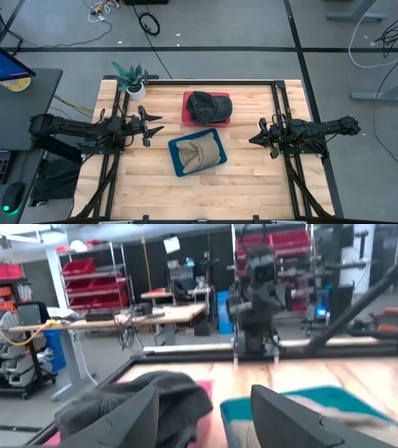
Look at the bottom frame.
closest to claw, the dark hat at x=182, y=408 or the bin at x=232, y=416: the dark hat
